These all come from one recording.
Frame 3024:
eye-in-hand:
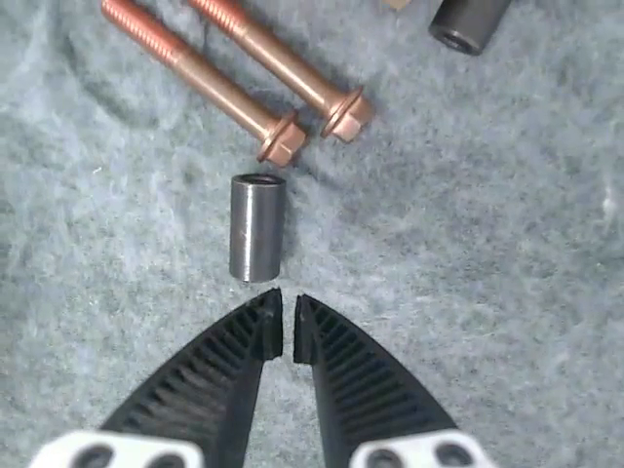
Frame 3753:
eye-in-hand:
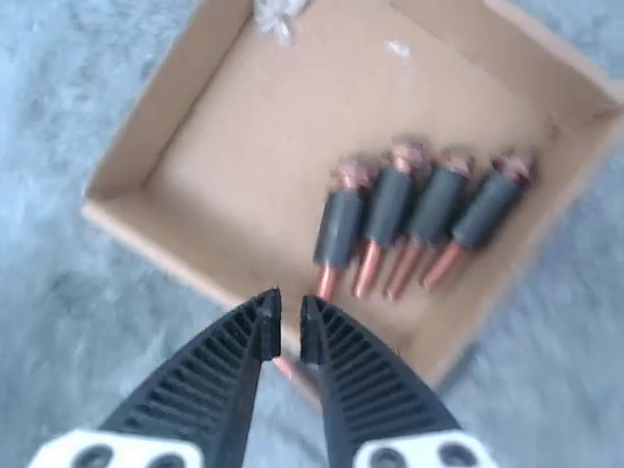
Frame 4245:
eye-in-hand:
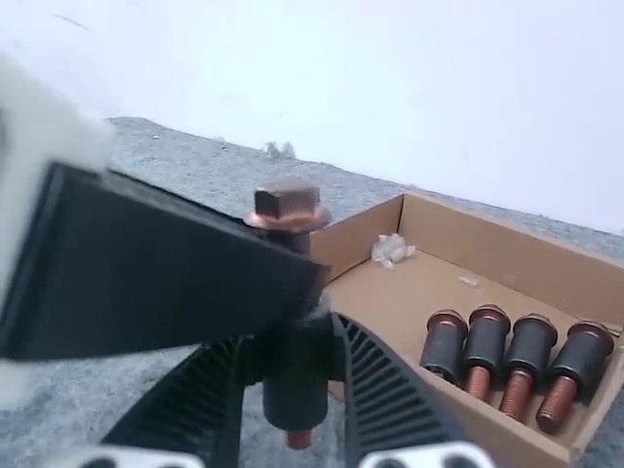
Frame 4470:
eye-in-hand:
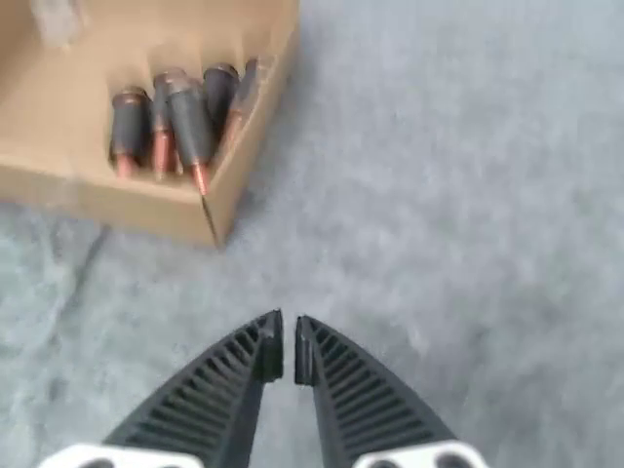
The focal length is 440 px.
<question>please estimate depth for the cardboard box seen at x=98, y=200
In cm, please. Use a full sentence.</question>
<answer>From the viewpoint of this photo, the cardboard box seen at x=98, y=200 is 21.1 cm away.</answer>
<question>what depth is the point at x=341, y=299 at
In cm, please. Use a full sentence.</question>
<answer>From the lens, the point at x=341, y=299 is about 21.2 cm away.</answer>
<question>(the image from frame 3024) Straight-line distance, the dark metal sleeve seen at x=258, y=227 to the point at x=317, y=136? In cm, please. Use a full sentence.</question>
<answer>From the dark metal sleeve seen at x=258, y=227 to the point at x=317, y=136 it is 3.8 cm.</answer>
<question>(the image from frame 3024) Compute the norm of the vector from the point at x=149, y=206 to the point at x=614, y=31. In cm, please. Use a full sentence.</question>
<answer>The direct distance between the point at x=149, y=206 and the point at x=614, y=31 works out to 16.6 cm.</answer>
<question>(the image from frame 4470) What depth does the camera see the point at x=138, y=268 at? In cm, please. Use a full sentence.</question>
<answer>Relative to the camera, the point at x=138, y=268 sits at a depth of 22.1 cm.</answer>
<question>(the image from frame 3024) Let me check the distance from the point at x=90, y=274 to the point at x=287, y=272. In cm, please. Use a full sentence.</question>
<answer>The 3D distance between the point at x=90, y=274 and the point at x=287, y=272 comes to 7.8 cm.</answer>
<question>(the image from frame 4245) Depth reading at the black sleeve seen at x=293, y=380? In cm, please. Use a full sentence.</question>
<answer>From the lens, the black sleeve seen at x=293, y=380 is about 11.9 cm away.</answer>
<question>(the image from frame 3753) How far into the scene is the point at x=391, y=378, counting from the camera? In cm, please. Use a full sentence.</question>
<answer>From where the picture was taken, the point at x=391, y=378 is about 9.8 cm away.</answer>
